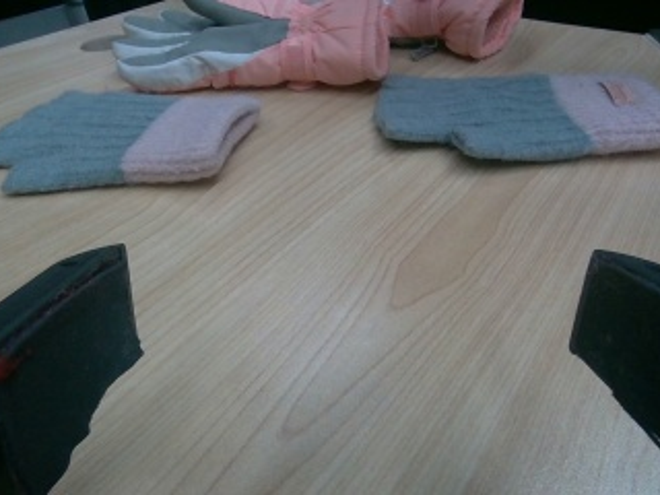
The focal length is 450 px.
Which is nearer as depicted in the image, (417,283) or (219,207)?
(417,283)

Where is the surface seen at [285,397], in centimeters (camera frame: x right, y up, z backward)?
(-1.4, -4.6, -13.8)

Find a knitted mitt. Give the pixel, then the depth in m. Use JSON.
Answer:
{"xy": [122, 141], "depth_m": 0.244}

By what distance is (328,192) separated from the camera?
22.1cm

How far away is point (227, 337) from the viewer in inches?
6.14

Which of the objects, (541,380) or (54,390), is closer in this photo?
(54,390)

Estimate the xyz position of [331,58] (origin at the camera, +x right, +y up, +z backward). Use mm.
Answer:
(0, 121, -286)

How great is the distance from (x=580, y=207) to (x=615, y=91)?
105 millimetres

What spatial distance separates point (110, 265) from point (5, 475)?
0.121 feet

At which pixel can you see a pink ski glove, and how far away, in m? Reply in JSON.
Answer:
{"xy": [287, 48], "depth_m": 0.291}

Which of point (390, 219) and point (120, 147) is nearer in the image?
point (390, 219)

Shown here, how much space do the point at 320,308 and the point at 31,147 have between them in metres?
0.205

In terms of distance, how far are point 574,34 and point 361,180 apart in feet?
0.939

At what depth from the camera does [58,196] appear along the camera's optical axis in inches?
8.80

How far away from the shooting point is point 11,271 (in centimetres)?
18.3

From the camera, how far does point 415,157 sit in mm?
243

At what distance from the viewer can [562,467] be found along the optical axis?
0.401ft

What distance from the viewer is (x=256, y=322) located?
0.160m

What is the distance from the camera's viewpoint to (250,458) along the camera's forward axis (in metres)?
0.124
